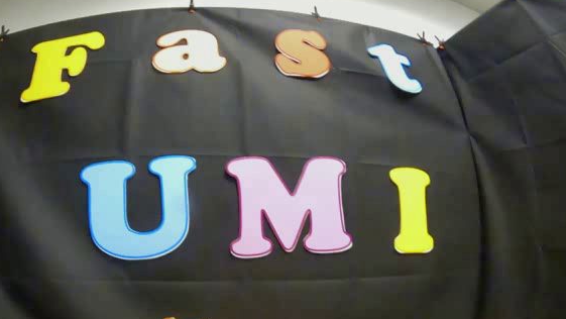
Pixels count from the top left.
Q1. How far off is point [483, 232] from whoever took this picture, in centimeters? Roughly is fine. Leave out the unit.
A1. 108

Q2. How far off is point [235, 6] from whoever took this picture, in centimeters? Roughly is fine. Leave out the unit.
A2. 127

Q3. How far off is point [371, 309] from whoever took this picture, in centimeters? Roughly is fine. Leave out the unit.
A3. 83

Q4. How far off is point [288, 214] from whoever took this picture, in centimeters? Roughly is fine. Leave out the unit.
A4. 88

Q5. How far off is point [314, 290] from whoever took this picture, in centimeters? Roughly is fine. Leave out the unit.
A5. 81

